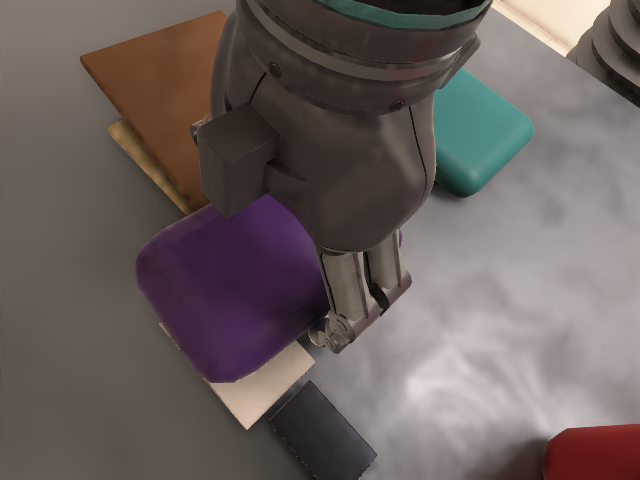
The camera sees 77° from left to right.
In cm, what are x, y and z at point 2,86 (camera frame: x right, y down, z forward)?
(-26.6, -12.8, 33.5)

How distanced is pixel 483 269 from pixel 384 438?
0.505 ft

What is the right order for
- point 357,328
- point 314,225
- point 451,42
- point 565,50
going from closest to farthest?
point 451,42 → point 314,225 → point 357,328 → point 565,50

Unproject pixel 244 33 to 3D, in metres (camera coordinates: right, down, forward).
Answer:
(-0.018, -0.049, 0.096)

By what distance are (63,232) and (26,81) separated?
0.156m

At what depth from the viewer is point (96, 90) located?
348mm

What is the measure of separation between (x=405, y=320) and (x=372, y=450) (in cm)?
9.1

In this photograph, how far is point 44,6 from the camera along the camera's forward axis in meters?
0.385

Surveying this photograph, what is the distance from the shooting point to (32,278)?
0.877ft

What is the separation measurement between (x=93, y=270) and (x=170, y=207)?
0.227 feet

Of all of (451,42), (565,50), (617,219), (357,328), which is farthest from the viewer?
(565,50)

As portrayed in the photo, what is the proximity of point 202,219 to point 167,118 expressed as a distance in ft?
0.413

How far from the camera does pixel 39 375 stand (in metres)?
0.242

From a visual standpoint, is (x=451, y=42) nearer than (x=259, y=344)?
Yes

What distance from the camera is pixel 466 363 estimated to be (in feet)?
0.939

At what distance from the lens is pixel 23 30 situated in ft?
1.204

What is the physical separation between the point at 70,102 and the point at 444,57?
0.351m

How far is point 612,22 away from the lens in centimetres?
53.3

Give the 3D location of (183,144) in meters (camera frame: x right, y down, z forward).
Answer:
(-0.098, -0.069, 0.287)

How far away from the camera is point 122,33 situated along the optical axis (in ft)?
1.262

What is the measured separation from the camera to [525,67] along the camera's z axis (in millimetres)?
458

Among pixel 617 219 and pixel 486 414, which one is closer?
pixel 486 414

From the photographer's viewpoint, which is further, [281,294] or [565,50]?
[565,50]
